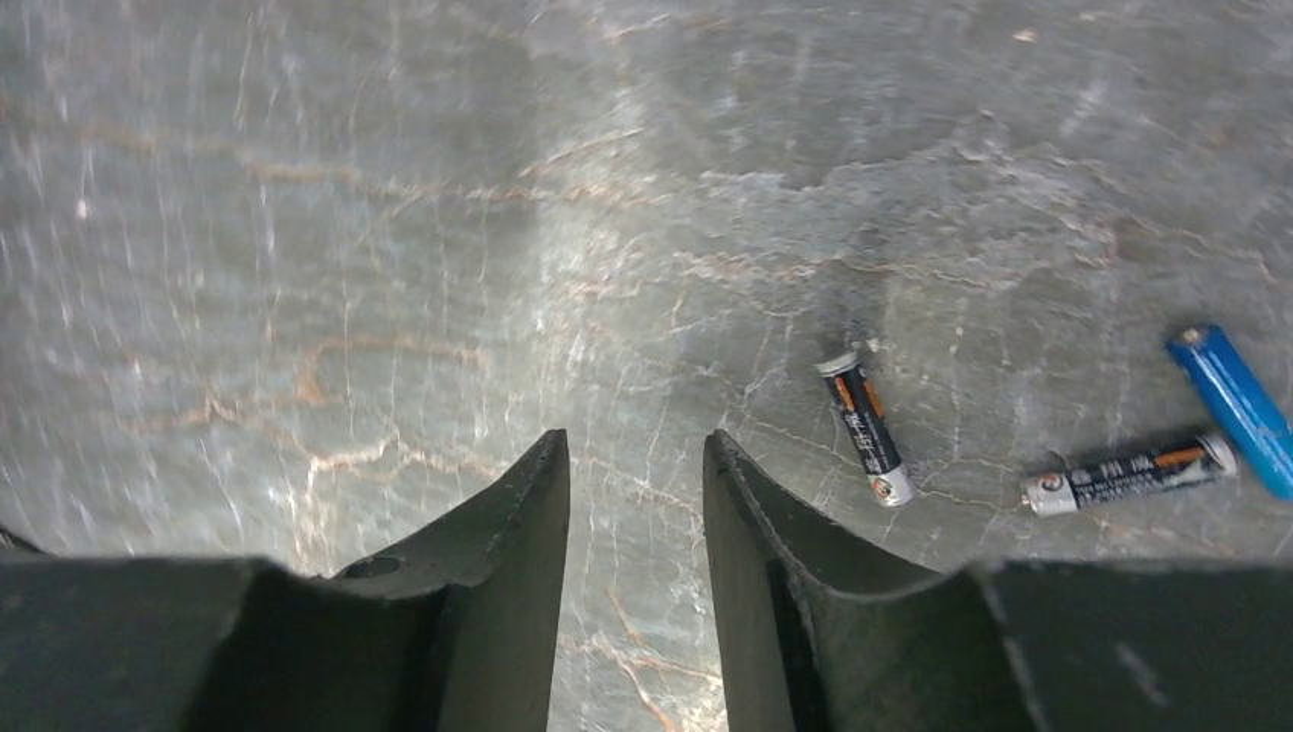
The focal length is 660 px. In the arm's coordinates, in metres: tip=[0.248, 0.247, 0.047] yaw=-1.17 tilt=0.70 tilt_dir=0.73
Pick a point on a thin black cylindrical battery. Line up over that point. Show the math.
Thin black cylindrical battery: at (854, 397)
Where the gripper would land: (674, 395)
Offset right in the picture ≈ 0.048 m
Offset up in the picture ≈ 0.005 m
Picture right, in the arm's axes = (cos(yaw), sin(yaw)) = (cos(-1.17), sin(-1.17)) = (0.390, -0.921)
Picture up, in the arm's axes = (-sin(yaw), cos(yaw)) = (0.921, 0.390)
Move = offset right × picture right + offset up × picture up = 0.048 × (0.390, -0.921) + 0.005 × (0.921, 0.390) = (0.023, -0.042) m
Target = tip + move = (0.248, 0.247) + (0.023, -0.042) = (0.271, 0.205) m
Distance to move = √(0.023² + (-0.042)²) = 0.048 m
Already lined up (within 0.02 m)? 0.048 ≥ 0.02, so no
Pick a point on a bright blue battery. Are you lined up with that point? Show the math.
Bright blue battery: at (1241, 404)
Where the gripper would land: (674, 395)
Offset right in the picture ≈ 0.128 m
Offset up in the picture ≈ 0.011 m
Picture right, in the arm's axes = (cos(yaw), sin(yaw)) = (cos(-1.17), sin(-1.17)) = (0.390, -0.921)
Picture up, in the arm's axes = (-sin(yaw), cos(yaw)) = (0.921, 0.390)
Move = offset right × picture right + offset up × picture up = 0.128 × (0.390, -0.921) + 0.011 × (0.921, 0.390) = (0.060, -0.114) m
Target = tip + move = (0.248, 0.247) + (0.060, -0.114) = (0.308, 0.133) m
Distance to move = √(0.060² + (-0.114)²) = 0.129 m
Lined up (within 0.02 m)? 0.129 ≥ 0.02, so no
